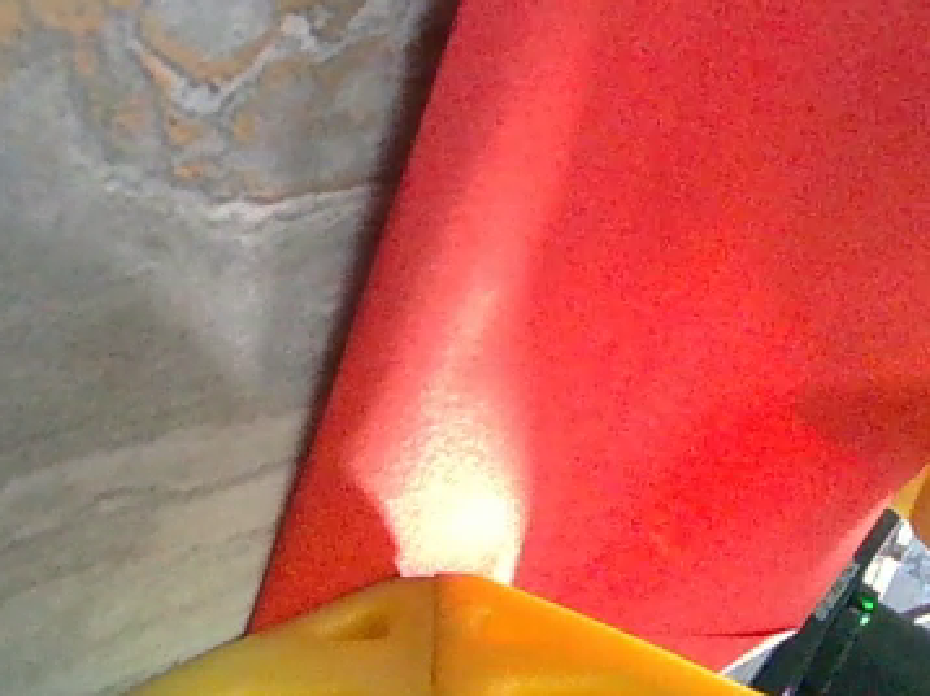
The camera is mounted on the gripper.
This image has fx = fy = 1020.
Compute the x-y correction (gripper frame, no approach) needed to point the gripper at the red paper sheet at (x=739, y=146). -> Right by 1.1 in and up by 1.6 in.
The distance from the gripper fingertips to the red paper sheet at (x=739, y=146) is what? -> 2.1 in.
